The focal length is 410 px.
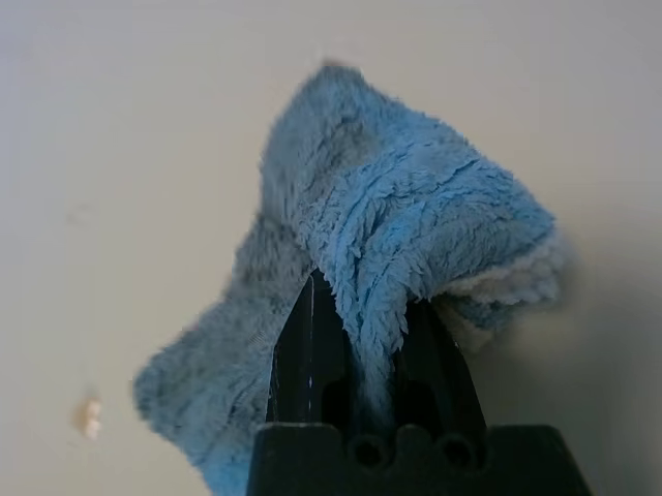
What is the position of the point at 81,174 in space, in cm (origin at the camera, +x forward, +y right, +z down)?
(20.3, -12.3, -3.7)

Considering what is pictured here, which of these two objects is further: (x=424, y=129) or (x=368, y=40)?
(x=368, y=40)

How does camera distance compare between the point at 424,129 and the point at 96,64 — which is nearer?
the point at 424,129

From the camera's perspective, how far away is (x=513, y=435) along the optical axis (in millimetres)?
61

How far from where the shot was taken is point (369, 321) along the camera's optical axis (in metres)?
0.088

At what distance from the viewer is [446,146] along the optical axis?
103 millimetres

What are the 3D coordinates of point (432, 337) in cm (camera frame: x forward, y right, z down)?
(8.6, 2.3, 1.9)

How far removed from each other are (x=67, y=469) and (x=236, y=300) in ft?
0.323

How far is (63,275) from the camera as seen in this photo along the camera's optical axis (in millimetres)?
184

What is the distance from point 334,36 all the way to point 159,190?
0.112 meters

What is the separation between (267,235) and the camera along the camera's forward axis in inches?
5.21

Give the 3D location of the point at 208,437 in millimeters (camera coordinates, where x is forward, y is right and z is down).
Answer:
(107, -31, 50)

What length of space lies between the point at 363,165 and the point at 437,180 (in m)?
0.021

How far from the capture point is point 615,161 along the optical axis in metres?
0.148

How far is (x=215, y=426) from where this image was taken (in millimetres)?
107

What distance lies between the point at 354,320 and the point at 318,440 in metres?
0.033

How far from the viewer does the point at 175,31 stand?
22.4cm

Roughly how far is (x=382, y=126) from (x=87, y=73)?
0.200m

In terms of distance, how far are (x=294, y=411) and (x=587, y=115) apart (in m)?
0.158

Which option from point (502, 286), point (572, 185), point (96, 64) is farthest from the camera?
point (96, 64)

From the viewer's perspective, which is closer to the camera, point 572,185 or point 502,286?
point 502,286

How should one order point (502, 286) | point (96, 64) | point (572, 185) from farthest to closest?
point (96, 64)
point (572, 185)
point (502, 286)

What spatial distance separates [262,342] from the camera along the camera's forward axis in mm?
119
